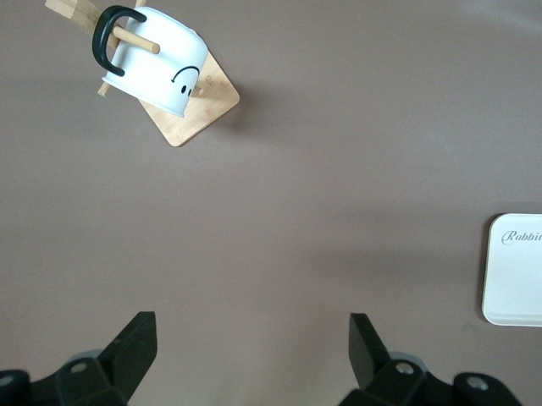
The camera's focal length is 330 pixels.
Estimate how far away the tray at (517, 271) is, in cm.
64.5
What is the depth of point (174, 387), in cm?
69.1
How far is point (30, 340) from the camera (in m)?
0.693
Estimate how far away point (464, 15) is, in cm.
57.8
